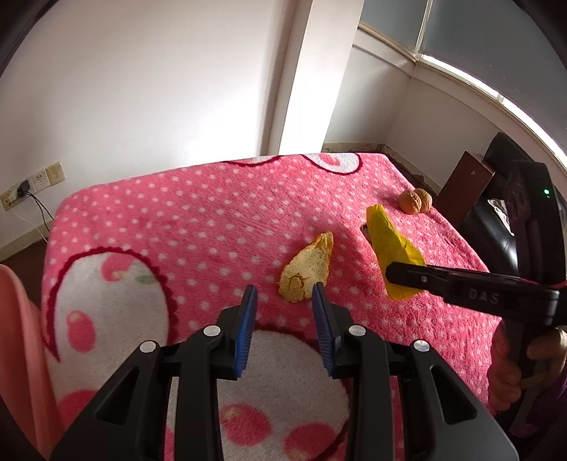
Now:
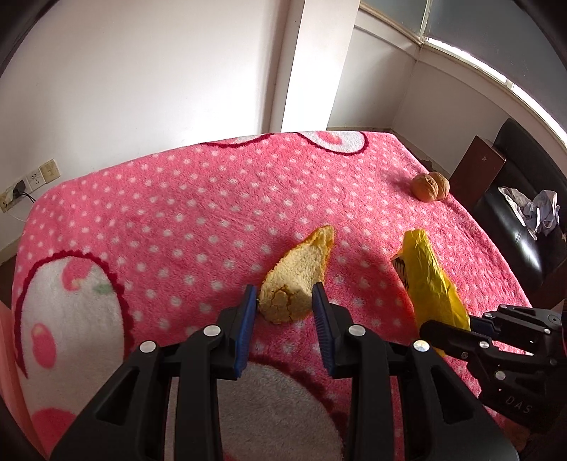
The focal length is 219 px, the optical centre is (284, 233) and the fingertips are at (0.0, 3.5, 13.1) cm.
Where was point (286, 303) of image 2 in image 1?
[300, 286]
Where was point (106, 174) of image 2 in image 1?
[138, 182]
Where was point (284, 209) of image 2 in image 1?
[295, 219]
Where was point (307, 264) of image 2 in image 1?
[314, 261]
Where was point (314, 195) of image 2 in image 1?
[317, 208]
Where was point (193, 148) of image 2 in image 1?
[217, 165]
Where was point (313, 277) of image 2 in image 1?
[319, 270]
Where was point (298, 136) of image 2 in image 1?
[303, 158]
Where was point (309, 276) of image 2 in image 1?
[316, 269]
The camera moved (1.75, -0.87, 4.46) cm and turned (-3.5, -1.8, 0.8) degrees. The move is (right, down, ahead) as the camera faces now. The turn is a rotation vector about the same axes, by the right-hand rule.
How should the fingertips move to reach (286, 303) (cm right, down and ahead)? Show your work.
In image 1: (300, 286)
Lens distortion: small
With the camera's turn undone = (300, 286) rotated by (3.5, 1.8, -0.8) degrees = (307, 272)
Disparity in y = 272 - 303 = -31 px
Pixels from centre = 272 - 233 = 39 px
Depth = (focal length * move down - pixels from centre * move ahead) / disparity = (219 * (-0.87) - 39 * 4.46) / (-31) = (-190.53 - 173.94) / (-31) = -364.47 / (-31) = 11.8 cm
Right of the camera = (x - centre x) * depth / focal length = (286 - 284) * 11.8 / 219 = 0.1 cm
Down from the camera = (y - centre y) * depth / focal length = (303 - 233) * 11.8 / 219 = 3.8 cm
From the fingertips = (right, down, depth) - fingertips = (0.1, 3.8, 11.8) - (0.0, 3.5, 13.1) = (0.1, 0.3, -1.3) cm
Between the fingers? yes
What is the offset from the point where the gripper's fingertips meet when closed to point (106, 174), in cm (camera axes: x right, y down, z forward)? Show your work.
In image 1: (138, 182)
Lens distortion: too large to triangulate
Depth by eye ≈ 15.4 cm
Right of the camera ≈ -17.3 cm
Down from the camera ≈ -5.8 cm
From the fingertips = (right, down, depth) - fingertips = (-17.3, -5.8, 15.4) - (0.0, 3.5, 13.1) = (-17.3, -9.3, 2.3) cm
Between the fingers? no
